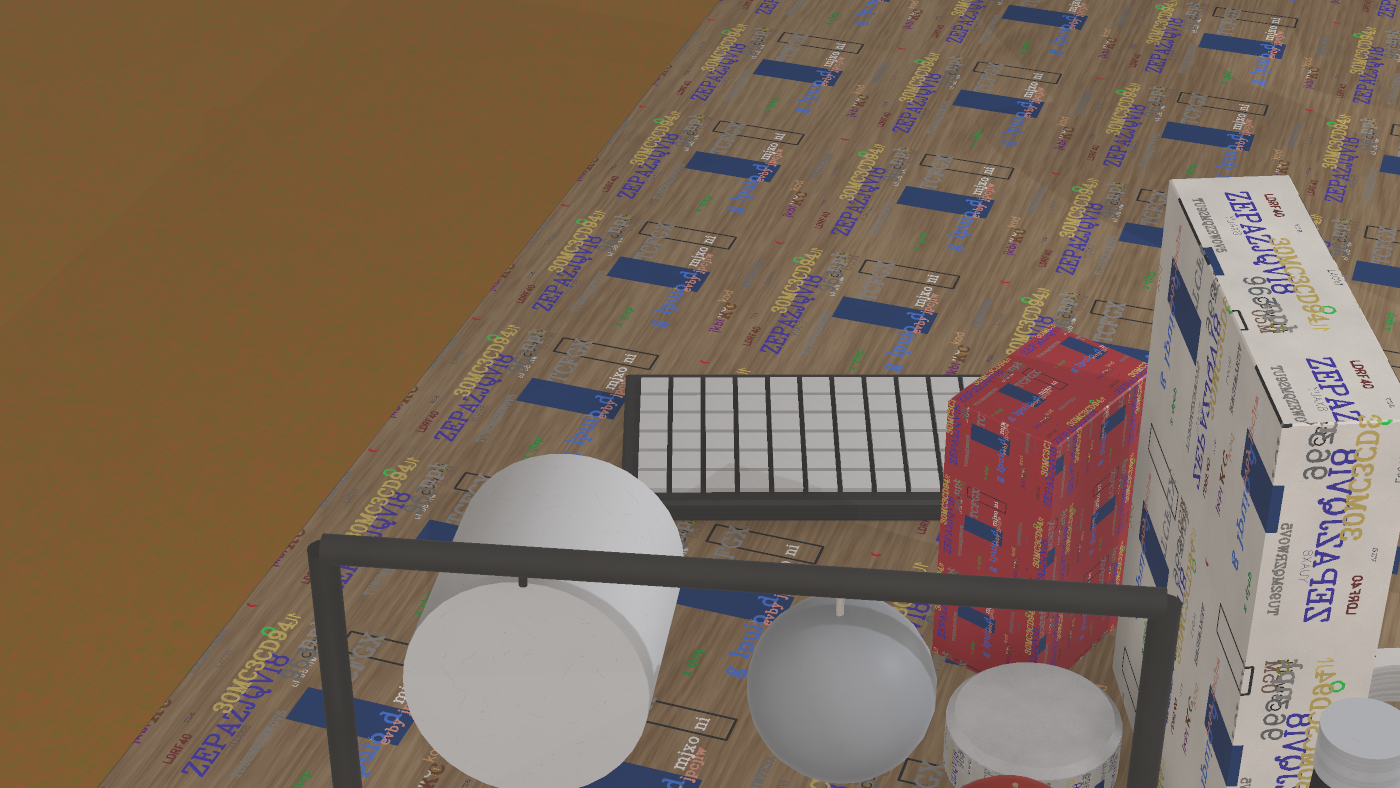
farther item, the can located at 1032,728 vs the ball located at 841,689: The can
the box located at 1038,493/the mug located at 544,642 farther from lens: The box
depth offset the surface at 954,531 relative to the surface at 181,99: -2.0 m
